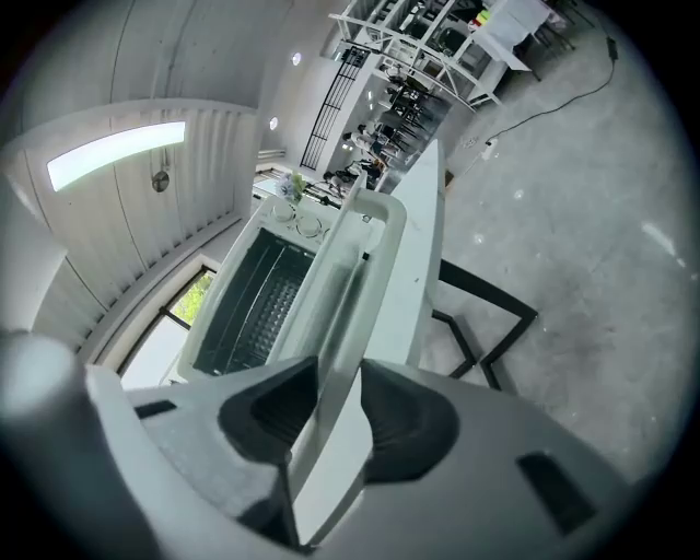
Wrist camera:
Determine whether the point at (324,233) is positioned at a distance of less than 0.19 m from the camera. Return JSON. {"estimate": false}
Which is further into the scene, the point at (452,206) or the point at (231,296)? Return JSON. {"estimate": "point at (452,206)"}
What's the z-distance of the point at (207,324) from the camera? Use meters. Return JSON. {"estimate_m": 0.250}
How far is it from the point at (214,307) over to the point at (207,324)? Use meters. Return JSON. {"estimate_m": 0.034}
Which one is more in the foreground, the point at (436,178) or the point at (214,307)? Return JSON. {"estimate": "point at (436,178)"}
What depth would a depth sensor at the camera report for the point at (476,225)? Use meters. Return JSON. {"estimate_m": 0.965}
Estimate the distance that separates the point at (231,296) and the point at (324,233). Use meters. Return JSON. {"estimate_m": 0.228}
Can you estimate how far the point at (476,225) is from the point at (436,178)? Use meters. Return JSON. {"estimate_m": 1.144}
